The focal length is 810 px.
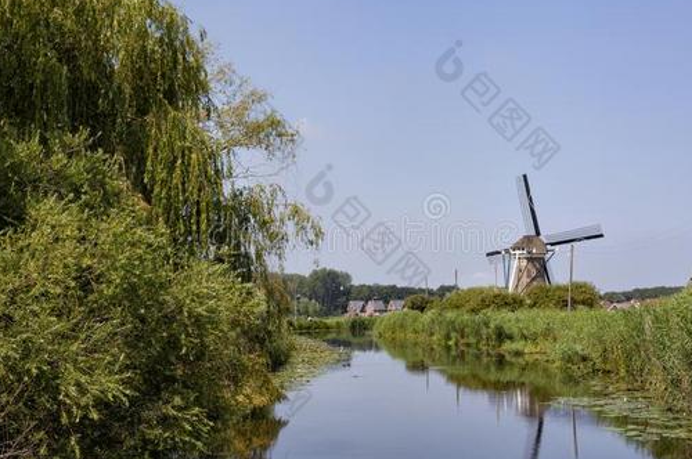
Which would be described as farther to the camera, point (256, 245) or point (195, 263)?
point (256, 245)

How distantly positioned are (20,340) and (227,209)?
20.4 feet

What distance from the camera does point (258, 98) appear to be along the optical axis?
1939 cm

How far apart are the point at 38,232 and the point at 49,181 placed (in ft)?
4.34

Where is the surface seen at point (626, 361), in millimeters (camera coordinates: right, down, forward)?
(7715, 3639, 22062)

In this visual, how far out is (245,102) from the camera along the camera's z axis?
63.2 ft

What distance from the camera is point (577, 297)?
42.3 metres

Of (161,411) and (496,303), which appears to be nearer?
(161,411)

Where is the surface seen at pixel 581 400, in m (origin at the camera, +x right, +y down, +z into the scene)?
(5.61, 4.07, 19.10)

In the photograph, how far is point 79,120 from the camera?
36.9ft

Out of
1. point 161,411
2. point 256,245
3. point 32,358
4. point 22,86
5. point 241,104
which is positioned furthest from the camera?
point 241,104

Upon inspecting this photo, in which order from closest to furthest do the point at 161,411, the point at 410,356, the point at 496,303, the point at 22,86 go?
the point at 161,411 < the point at 22,86 < the point at 410,356 < the point at 496,303

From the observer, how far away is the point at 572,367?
2709 cm

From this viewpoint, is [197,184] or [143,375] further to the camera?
[197,184]

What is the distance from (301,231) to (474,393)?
8.59 m

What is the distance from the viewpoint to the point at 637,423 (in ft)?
50.3

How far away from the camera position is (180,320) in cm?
849

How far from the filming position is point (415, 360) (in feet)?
118

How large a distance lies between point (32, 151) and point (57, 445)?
3104 mm

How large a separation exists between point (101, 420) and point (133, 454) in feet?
1.59

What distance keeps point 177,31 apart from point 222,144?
2065 mm

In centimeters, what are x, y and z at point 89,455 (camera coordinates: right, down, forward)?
(-254, 224, 806)

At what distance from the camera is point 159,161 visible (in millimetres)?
11427
